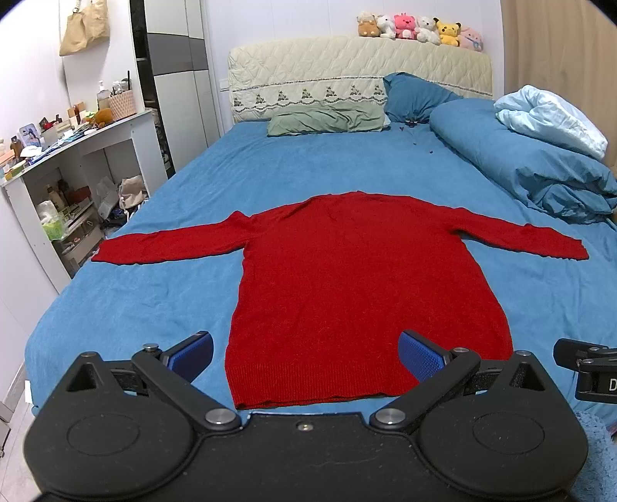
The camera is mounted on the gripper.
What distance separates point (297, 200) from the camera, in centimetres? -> Around 71.7 centimetres
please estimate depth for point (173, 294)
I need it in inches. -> Around 18.6 inches
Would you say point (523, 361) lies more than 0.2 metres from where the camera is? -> No
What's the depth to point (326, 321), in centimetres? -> Around 38.9 centimetres
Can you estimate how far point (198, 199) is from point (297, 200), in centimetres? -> Around 30.9 centimetres
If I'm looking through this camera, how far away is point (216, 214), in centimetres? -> Around 70.2 centimetres
